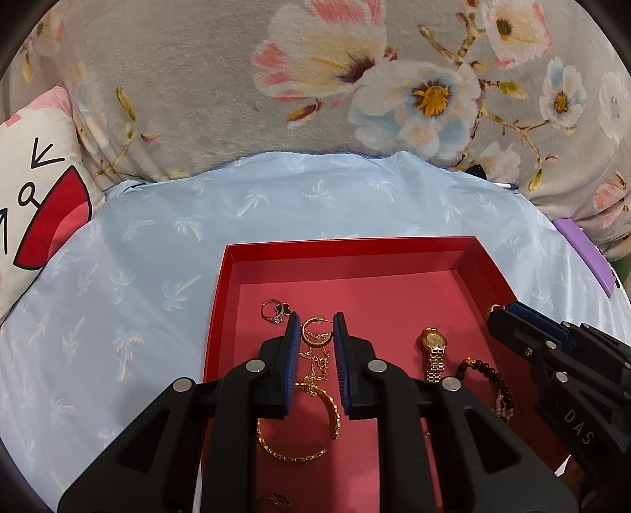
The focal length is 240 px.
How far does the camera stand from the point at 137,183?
0.349 metres

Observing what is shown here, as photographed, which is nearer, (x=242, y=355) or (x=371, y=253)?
(x=242, y=355)

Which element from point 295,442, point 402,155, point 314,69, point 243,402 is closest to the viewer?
point 243,402

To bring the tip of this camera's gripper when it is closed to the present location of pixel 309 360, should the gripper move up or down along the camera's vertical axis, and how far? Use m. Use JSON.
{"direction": "down", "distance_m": 0.044}

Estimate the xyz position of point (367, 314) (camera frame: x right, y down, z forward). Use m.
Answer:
(0.045, 0.050, 0.202)

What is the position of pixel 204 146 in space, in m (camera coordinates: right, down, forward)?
(-0.179, -0.177, 0.335)

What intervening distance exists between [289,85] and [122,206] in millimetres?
309

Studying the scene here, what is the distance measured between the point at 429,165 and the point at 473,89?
0.159 meters

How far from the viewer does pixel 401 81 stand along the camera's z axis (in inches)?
10.38

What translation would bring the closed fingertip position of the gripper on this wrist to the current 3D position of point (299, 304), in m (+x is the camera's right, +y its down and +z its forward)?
(-0.014, 0.007, 0.076)

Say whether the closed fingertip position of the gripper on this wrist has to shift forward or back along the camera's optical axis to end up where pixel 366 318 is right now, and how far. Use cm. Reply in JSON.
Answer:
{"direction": "forward", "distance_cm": 6.9}

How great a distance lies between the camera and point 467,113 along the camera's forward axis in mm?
293

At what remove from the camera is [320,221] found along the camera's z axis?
0.896 feet

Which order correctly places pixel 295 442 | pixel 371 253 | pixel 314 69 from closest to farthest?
pixel 295 442 → pixel 371 253 → pixel 314 69

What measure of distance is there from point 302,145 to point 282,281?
0.242 meters

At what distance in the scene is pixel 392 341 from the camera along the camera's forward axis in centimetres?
18.4

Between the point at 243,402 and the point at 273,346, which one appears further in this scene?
the point at 273,346

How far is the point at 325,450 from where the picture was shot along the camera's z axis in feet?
0.389

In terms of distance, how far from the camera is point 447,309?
0.206 metres

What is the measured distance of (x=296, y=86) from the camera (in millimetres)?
275

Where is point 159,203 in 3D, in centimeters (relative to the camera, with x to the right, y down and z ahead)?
(-22.2, -7.5, 28.7)

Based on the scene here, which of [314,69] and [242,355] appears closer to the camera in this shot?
[242,355]

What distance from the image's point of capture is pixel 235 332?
183 millimetres

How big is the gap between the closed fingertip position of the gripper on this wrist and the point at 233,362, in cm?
8.4

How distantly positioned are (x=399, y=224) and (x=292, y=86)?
0.237 metres

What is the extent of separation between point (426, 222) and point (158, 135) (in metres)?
0.425

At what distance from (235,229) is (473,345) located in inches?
10.78
